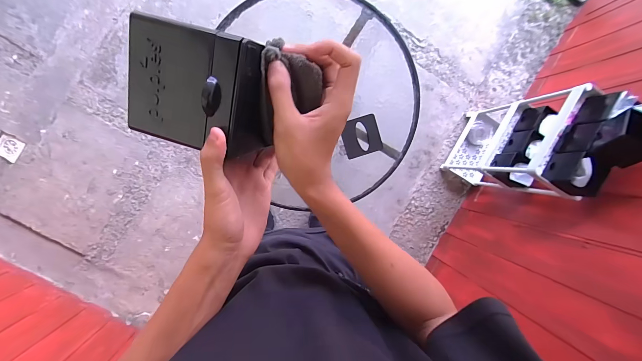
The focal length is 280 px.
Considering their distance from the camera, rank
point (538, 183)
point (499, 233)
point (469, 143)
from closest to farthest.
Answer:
1. point (538, 183)
2. point (499, 233)
3. point (469, 143)

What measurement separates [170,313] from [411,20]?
1.672 m

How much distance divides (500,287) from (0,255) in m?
2.291

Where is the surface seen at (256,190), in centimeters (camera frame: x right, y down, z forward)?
(-7.8, 1.2, 34.7)

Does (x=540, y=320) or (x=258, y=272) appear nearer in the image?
(x=258, y=272)

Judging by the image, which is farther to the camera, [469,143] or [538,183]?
[469,143]

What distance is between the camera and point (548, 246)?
1015 millimetres

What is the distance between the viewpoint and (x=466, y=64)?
152.3 centimetres

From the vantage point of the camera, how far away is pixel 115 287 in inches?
55.81

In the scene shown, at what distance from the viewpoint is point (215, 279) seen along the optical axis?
0.308m

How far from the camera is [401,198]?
5.032 ft

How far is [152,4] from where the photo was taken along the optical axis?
52.35 inches

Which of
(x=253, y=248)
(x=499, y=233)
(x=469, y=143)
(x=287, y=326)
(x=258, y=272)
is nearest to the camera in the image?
(x=287, y=326)

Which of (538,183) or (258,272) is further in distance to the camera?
(538,183)

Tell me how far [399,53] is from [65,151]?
1.558 m

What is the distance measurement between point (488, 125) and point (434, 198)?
46.3 centimetres

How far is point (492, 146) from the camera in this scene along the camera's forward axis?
1.206 meters

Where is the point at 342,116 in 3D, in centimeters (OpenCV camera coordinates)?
(2.1, -6.2, 27.3)

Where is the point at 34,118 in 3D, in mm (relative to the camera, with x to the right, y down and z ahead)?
(-1312, -283, 1308)

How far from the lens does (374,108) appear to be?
0.791 m

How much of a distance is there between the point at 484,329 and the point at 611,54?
5.543 feet

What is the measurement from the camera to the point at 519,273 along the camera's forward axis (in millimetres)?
1139

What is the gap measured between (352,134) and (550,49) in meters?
1.586
